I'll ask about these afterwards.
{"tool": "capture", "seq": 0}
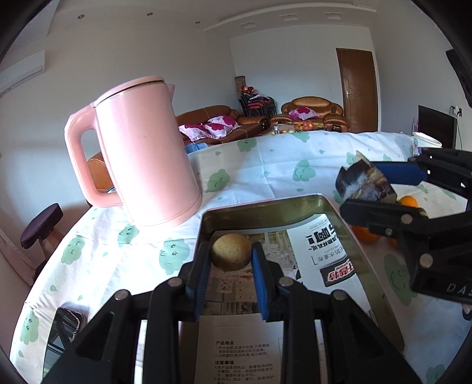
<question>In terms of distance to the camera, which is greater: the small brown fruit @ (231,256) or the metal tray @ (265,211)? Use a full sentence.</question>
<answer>From the camera's viewpoint, the farther of the small brown fruit @ (231,256) and the metal tray @ (265,211) is the metal tray.</answer>
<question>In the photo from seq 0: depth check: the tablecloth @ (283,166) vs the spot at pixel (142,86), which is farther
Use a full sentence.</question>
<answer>Between the tablecloth @ (283,166) and the spot at pixel (142,86), the one lying at greater depth is the tablecloth @ (283,166).</answer>
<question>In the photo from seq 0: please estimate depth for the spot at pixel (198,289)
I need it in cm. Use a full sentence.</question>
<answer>From the lens, the spot at pixel (198,289) is about 7.5 cm away.</answer>
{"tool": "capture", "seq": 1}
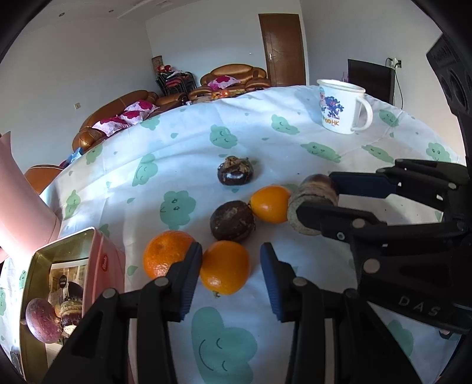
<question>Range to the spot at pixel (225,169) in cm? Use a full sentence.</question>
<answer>From where the picture was taken, the spot at pixel (225,169) is about 20.5 cm away.</answer>
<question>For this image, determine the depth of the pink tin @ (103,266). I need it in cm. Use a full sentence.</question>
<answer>The pink tin @ (103,266) sits 12.0 cm from the camera.</answer>
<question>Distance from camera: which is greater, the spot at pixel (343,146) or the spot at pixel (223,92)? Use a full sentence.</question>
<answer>In terms of distance to the camera, between the spot at pixel (343,146) and the spot at pixel (223,92) the larger belongs to the spot at pixel (223,92).</answer>
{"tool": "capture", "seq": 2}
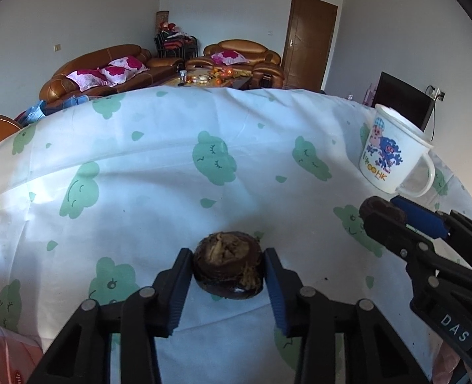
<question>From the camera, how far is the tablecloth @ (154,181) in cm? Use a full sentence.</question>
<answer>The estimated depth of the tablecloth @ (154,181) from the camera is 18.0 cm.</answer>
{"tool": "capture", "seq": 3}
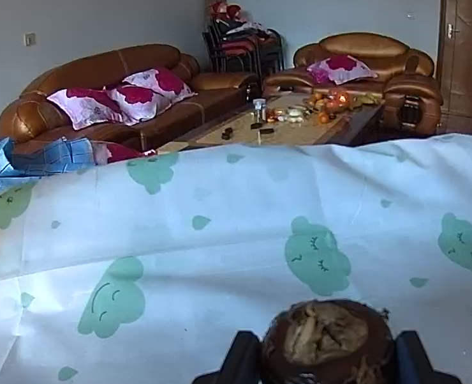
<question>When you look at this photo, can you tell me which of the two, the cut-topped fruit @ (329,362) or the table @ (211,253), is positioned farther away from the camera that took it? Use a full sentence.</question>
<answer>Checking the cut-topped fruit @ (329,362) against the table @ (211,253), the farther from the camera turns out to be the table.</answer>
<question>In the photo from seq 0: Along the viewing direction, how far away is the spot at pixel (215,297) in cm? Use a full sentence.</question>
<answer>From where the picture was taken, the spot at pixel (215,297) is about 15.9 cm away.</answer>
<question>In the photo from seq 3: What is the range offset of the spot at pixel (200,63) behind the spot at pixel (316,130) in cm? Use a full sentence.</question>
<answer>Measured from the camera, the spot at pixel (200,63) sits behind the spot at pixel (316,130) by 239.1 cm.</answer>
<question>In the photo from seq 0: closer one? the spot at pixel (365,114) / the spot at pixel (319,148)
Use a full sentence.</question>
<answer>Between the spot at pixel (365,114) and the spot at pixel (319,148), the one more in the foreground is the spot at pixel (319,148).</answer>
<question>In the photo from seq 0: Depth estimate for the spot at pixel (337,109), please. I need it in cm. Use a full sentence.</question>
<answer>Along the camera's viewing axis, the spot at pixel (337,109) is 286.7 cm out.</answer>
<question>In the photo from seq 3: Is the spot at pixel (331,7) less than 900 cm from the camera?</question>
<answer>yes</answer>
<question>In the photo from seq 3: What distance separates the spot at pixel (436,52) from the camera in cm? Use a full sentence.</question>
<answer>In camera coordinates, the spot at pixel (436,52) has a depth of 353.6 cm.</answer>
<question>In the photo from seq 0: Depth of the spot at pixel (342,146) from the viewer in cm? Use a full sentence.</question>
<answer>The spot at pixel (342,146) appears at a camera distance of 36.2 cm.</answer>
